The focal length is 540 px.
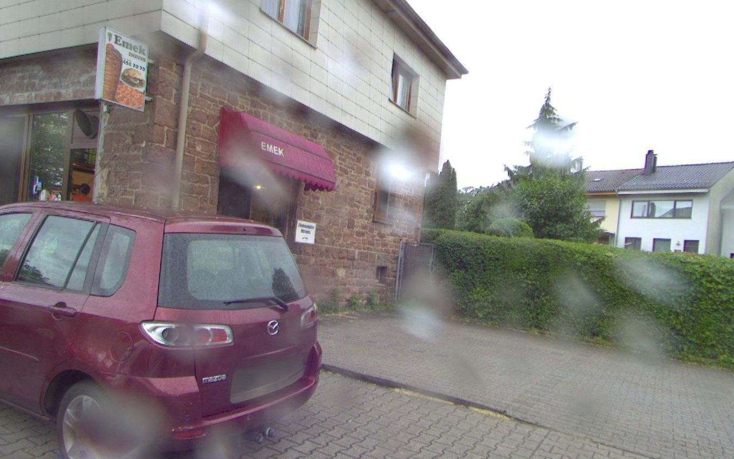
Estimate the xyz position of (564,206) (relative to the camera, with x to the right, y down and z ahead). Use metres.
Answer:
(6.72, -0.73, 18.32)

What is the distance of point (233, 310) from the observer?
3.12 metres

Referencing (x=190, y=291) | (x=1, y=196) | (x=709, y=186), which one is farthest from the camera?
(x=709, y=186)

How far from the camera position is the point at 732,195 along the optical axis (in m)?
39.2

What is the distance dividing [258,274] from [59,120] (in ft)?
23.7

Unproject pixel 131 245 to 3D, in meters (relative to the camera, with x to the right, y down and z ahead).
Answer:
(-1.26, 0.09, 2.90)

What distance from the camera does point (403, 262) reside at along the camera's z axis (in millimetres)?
14121

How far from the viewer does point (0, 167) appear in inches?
389

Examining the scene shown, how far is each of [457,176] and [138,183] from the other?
34.0 meters

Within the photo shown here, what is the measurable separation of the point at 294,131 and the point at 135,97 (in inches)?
132

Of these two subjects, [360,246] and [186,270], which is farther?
[360,246]

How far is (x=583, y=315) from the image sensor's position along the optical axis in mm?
11669

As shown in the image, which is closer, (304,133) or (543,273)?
(304,133)

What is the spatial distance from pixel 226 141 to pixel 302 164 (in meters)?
1.35

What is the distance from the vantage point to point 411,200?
49.1 ft

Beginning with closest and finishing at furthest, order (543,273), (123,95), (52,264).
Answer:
(52,264), (123,95), (543,273)

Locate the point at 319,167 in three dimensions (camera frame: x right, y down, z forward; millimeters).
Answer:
(-850, -1060, 9766)

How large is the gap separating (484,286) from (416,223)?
323cm

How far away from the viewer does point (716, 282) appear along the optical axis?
419 inches

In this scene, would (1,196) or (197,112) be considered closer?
(197,112)

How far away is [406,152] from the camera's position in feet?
45.6

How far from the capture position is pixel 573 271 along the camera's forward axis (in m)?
11.8

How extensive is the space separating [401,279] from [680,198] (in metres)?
31.8
